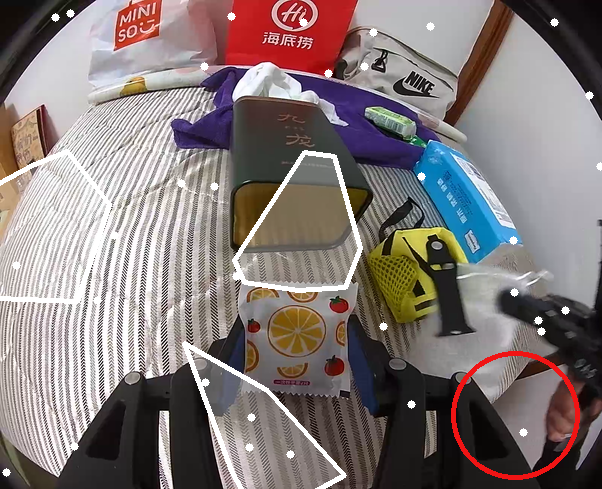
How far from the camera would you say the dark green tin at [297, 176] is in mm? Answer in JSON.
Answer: {"value_mm": 110}
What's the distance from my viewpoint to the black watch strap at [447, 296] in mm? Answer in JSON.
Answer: {"value_mm": 153}
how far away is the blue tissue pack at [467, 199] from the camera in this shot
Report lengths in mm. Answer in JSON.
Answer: {"value_mm": 192}
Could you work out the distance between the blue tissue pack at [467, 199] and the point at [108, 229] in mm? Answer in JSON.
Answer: {"value_mm": 338}
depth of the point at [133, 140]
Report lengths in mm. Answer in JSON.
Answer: {"value_mm": 192}
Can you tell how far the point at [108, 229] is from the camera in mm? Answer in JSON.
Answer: {"value_mm": 135}
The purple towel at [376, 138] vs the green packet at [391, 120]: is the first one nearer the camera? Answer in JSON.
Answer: {"value": true}
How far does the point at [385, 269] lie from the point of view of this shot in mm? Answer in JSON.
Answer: {"value_mm": 156}
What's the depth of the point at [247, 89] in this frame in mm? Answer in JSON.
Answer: {"value_mm": 189}
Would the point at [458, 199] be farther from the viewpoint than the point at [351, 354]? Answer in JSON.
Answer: {"value": true}
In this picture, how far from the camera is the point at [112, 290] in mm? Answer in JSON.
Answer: {"value_mm": 116}
